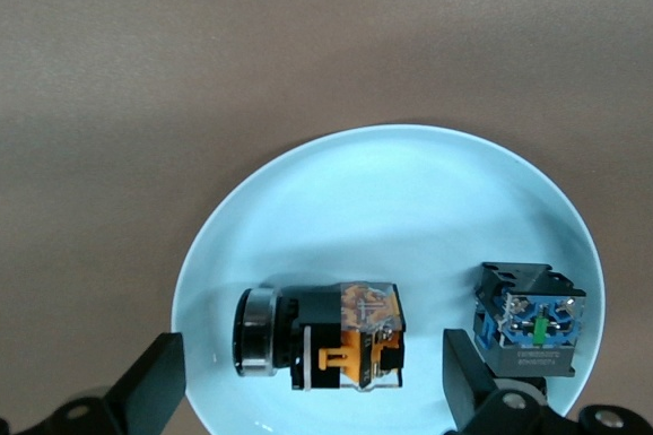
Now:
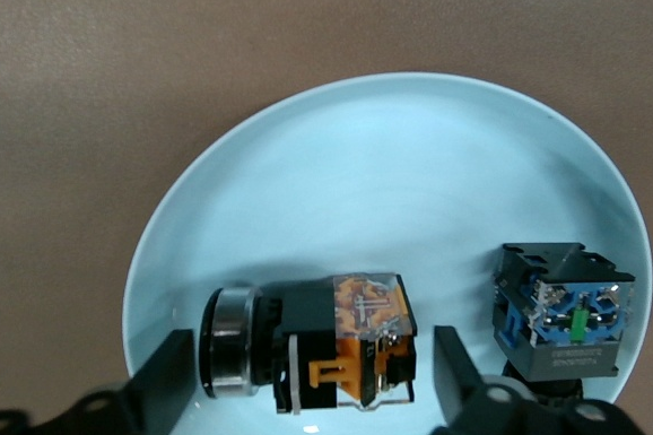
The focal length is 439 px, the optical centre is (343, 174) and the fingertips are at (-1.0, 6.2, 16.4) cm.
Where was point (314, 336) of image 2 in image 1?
[323, 328]
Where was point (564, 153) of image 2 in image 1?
[532, 190]
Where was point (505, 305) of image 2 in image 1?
[483, 314]
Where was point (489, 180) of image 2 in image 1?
[471, 209]
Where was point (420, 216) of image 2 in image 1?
[413, 236]
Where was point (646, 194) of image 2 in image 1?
[605, 226]
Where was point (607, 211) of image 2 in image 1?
[567, 238]
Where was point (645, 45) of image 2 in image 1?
[602, 104]
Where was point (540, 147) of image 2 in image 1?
[513, 184]
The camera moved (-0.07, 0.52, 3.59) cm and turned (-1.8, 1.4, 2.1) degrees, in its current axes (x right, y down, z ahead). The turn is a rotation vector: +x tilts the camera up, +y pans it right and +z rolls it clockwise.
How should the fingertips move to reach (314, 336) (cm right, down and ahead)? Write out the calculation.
Same point in image 1: (323, 328)
Lens distortion: small
Corrected for the turn = (323, 328) rotated by (1.8, -1.4, -2.1) degrees = (318, 314)
Parallax in y = 314 - 336 = -22 px
Pixels from centre = 314 - 174 = 140 px
Depth = (focal length * move down - pixels from centre * move ahead) / parallax = (439 * 0.52 - 140 * 3.59) / (-22) = (228.28 - 502.6) / (-22) = -274.32 / (-22) = 12.5 cm
Right of the camera = (x - centre x) * depth / focal length = (314 - 343) * 12.5 / 439 = -0.8 cm
Down from the camera = (y - centre y) * depth / focal length = (336 - 174) * 12.5 / 439 = 4.6 cm
From the fingertips = (right, down, depth) - fingertips = (-0.8, 4.6, 12.5) - (-1.0, 6.2, 16.4) = (0.2, -1.6, -3.9) cm
Between the fingers? no
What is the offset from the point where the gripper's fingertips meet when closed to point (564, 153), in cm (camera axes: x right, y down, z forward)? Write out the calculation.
Same point in image 1: (532, 190)
Lens distortion: small
Corrected for the turn = (532, 190) rotated by (1.8, -1.4, -2.1) degrees = (520, 169)
Parallax in x = 520 - 564 = -44 px
Pixels from centre = 520 - 343 = 177 px
Depth = (focal length * move right - pixels from centre * move ahead) / parallax = (439 * (-0.07) - 177 * 3.59) / (-44) = (-30.73 - 635.43) / (-44) = -666.16 / (-44) = 15.1 cm
Right of the camera = (x - centre x) * depth / focal length = (564 - 343) * 15.1 / 439 = 7.6 cm
Down from the camera = (y - centre y) * depth / focal length = (153 - 174) * 15.1 / 439 = -0.7 cm
From the fingertips = (right, down, depth) - fingertips = (7.6, -0.7, 15.1) - (-1.0, 6.2, 16.4) = (8.6, -6.9, -1.3) cm
Between the fingers? no
